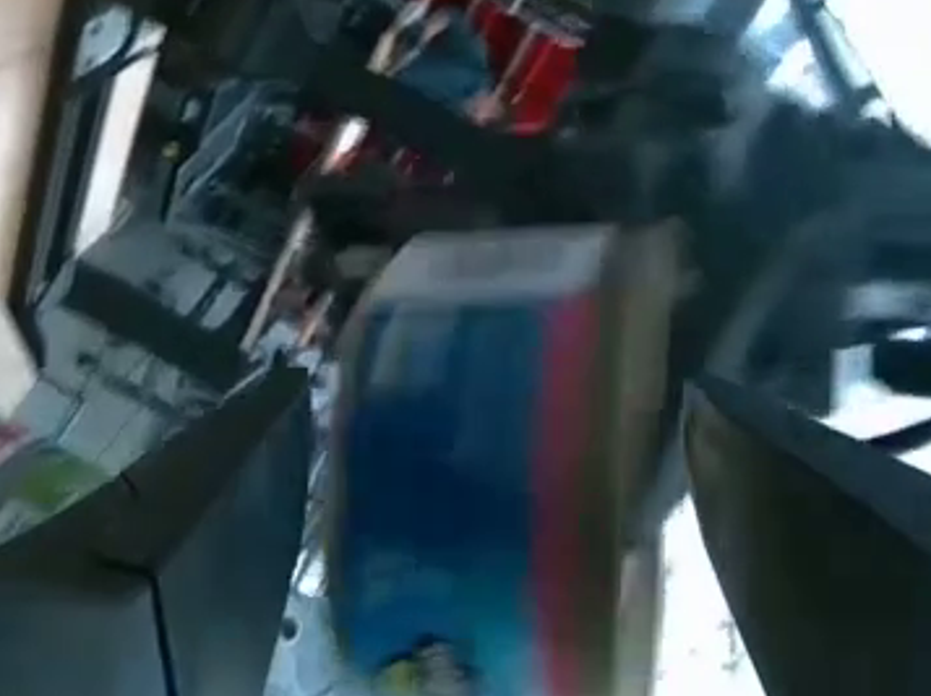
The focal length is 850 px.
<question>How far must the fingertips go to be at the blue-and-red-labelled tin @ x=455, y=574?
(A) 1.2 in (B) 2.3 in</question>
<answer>A</answer>
